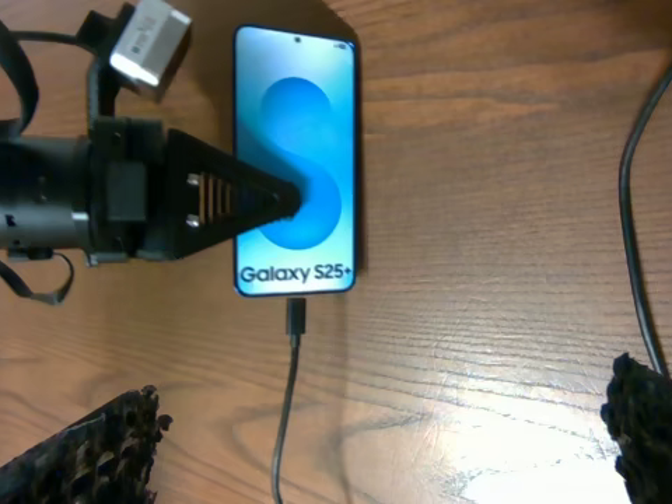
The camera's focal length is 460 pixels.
[request] What's the distance from my viewpoint to the spot at <266, 412> in inches? Digits only.
[reply] 14.0
[request] Estimate the real-world distance between the spot at <643, 221> and the spot at <356, 28>. Give it in inches. Digits only.
[reply] 7.9
[request] What's the z-distance of the spot at <335, 37> from the camera in inches? Digits only.
[reply] 11.0
